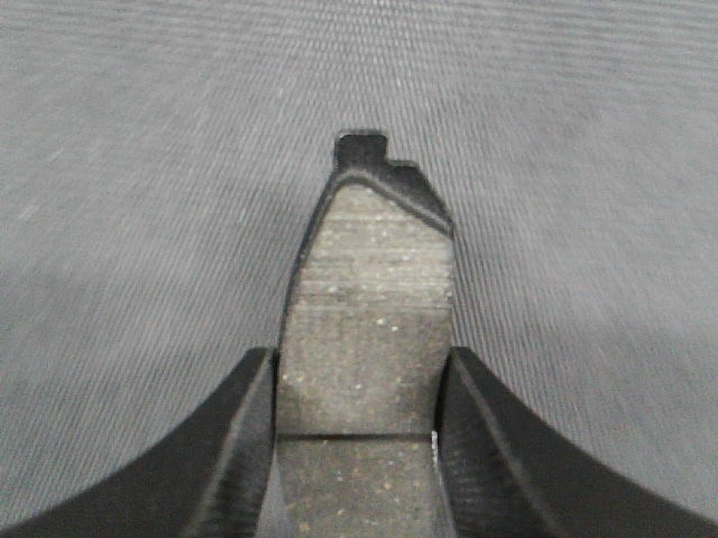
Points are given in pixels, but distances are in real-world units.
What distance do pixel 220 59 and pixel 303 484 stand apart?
0.343 ft

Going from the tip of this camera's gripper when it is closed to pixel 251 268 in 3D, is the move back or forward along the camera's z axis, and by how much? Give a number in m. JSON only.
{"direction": "forward", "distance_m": 0.026}

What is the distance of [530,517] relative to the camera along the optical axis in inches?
2.60

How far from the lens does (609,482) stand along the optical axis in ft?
0.233

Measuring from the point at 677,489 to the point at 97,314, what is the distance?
159mm

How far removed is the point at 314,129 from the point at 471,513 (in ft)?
0.314

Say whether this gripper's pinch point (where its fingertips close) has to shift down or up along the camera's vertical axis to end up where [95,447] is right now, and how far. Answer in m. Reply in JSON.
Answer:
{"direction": "down", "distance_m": 0.023}

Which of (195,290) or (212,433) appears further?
(195,290)

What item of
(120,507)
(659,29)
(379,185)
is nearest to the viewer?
(120,507)

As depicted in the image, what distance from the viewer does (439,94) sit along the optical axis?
0.143 m

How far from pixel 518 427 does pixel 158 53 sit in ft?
0.407

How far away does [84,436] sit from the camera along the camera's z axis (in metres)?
0.151

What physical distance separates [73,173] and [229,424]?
0.311ft

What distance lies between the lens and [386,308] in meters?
0.111

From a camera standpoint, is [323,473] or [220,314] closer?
[323,473]

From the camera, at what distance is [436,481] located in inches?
4.56

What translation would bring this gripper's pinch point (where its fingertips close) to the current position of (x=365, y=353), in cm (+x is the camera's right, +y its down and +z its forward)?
(0.1, -0.9, -0.8)

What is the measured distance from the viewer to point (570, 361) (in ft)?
0.477

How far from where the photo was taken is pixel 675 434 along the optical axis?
14.6 centimetres

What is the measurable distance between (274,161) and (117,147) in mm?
41

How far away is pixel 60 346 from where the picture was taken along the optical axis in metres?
0.149

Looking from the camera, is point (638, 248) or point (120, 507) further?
point (638, 248)

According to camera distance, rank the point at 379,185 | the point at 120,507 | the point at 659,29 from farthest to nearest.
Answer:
the point at 659,29 → the point at 379,185 → the point at 120,507

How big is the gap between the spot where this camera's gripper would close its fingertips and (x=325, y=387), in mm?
10

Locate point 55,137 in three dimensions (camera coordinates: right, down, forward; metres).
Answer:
(-0.079, -0.030, 0.146)

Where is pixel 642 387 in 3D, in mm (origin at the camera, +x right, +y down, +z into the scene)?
(73, 35, 145)

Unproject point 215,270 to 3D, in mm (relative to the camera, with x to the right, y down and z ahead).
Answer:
(-38, 5, 147)
